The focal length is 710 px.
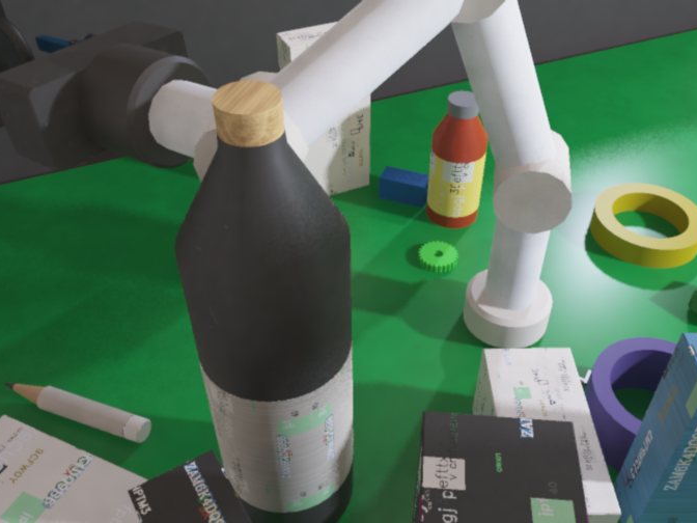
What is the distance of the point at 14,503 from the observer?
49.6 centimetres

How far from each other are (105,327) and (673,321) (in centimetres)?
50.8

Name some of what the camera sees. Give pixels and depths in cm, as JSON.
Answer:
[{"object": "bottle", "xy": [272, 314], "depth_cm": 33.4}, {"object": "block", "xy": [403, 186], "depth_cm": 74.9}]

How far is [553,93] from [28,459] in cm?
75.6

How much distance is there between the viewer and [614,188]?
741 millimetres

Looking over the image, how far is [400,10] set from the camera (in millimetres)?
405

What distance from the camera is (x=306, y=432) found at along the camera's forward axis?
1.321 feet

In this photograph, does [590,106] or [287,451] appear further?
[590,106]

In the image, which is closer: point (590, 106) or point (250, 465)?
point (250, 465)

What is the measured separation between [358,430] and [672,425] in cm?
23.3

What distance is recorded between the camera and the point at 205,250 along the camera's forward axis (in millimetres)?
328

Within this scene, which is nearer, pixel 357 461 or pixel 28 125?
pixel 28 125

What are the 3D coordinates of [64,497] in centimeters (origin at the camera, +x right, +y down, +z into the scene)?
(-19.7, 16.4, 49.9)

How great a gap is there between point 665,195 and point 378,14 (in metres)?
0.46

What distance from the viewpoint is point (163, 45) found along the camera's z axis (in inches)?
19.19

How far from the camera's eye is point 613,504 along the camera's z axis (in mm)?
418

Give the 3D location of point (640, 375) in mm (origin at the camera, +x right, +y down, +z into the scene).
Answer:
(236, 92, 562)

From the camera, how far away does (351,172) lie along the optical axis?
0.77 metres
